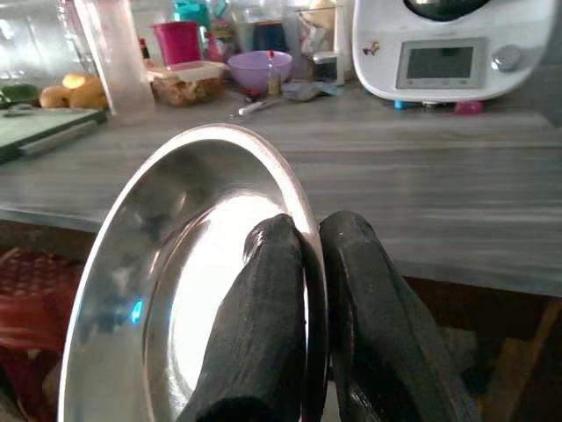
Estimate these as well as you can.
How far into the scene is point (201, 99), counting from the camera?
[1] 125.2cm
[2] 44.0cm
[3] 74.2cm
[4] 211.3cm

3

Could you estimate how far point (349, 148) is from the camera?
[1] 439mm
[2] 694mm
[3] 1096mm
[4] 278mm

1

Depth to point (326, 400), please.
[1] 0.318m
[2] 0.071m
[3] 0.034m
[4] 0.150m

2

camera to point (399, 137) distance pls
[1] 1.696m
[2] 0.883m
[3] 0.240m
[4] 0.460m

4

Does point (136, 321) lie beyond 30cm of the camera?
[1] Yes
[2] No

2

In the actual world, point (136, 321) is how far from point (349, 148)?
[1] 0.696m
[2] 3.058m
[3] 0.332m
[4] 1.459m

3

